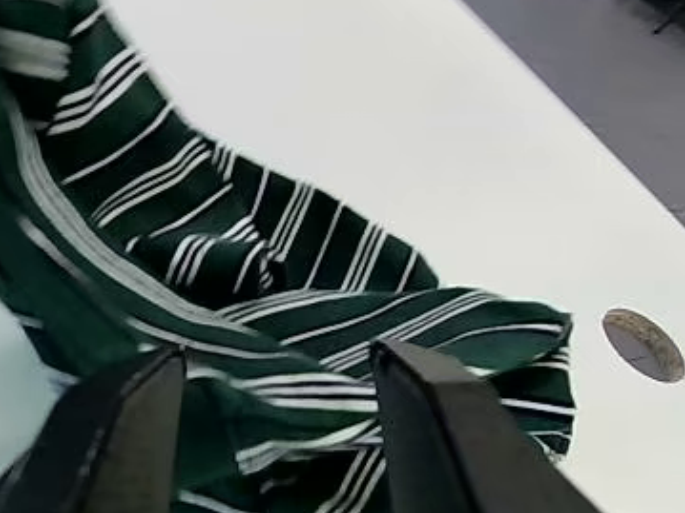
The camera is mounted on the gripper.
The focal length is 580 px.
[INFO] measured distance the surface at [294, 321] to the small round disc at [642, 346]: 0.220 metres.
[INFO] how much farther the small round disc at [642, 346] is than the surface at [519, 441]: 0.276 metres.
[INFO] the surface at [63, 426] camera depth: 0.068 metres.
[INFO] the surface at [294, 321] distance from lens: 0.243 metres.
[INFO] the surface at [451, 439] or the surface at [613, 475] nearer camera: The surface at [451, 439].
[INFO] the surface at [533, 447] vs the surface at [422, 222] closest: The surface at [533, 447].
